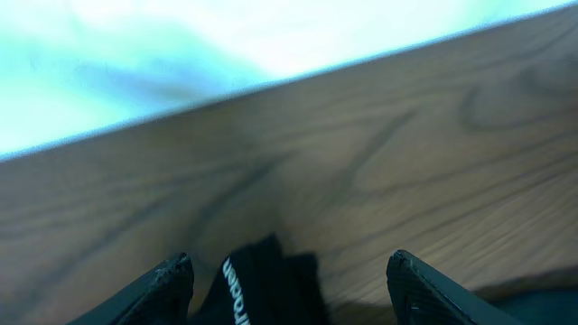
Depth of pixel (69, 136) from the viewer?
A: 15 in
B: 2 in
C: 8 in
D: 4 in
C
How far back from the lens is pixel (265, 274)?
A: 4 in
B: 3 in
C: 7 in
C
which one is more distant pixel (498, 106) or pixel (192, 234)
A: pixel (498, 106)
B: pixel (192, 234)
A
